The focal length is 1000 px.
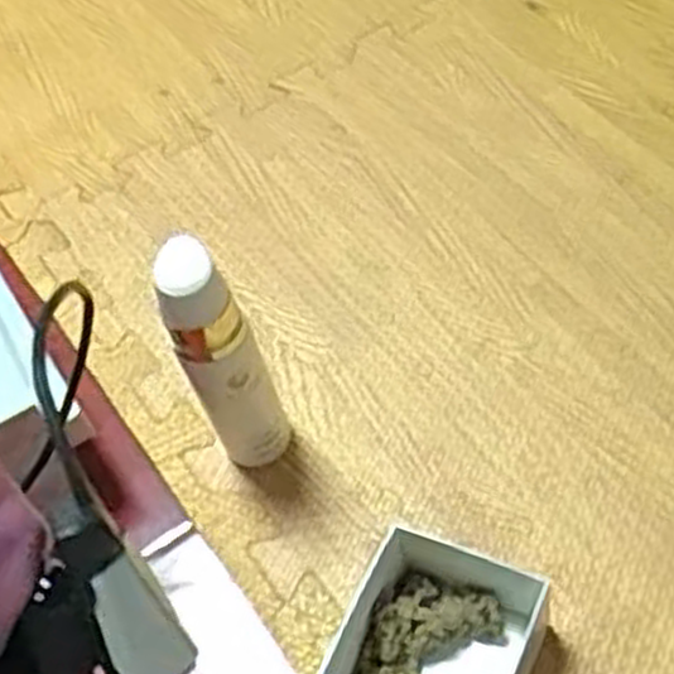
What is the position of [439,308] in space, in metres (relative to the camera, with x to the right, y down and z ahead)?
(0.068, -0.019, 0.657)

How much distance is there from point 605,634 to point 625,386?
155mm

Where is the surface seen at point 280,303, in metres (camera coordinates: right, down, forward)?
(-0.037, -0.023, 0.683)

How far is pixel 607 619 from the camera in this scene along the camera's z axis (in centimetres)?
52.4

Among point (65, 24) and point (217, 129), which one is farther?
point (65, 24)

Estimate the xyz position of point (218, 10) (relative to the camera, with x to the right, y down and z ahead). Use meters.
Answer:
(-0.099, -0.277, 0.860)

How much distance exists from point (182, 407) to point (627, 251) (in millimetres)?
311

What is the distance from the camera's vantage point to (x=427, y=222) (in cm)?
69.9

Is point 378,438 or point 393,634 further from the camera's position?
point 378,438

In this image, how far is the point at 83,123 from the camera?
0.806 meters

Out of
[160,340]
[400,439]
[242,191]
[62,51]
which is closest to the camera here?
[400,439]

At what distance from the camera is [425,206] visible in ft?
2.316

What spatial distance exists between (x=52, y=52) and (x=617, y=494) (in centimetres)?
60.0

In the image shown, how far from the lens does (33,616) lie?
1.132ft

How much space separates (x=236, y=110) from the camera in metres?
0.787

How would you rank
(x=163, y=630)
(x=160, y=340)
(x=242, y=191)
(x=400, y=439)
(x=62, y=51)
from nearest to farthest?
(x=163, y=630), (x=400, y=439), (x=160, y=340), (x=242, y=191), (x=62, y=51)

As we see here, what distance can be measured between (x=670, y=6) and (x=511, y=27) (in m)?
0.133

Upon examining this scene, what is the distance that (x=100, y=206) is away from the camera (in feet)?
2.483

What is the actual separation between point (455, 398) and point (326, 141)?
0.806 feet

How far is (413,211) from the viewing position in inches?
27.85

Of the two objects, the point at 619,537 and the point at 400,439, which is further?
the point at 400,439

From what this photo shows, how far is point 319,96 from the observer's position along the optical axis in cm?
78.8

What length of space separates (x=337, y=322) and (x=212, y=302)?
174mm
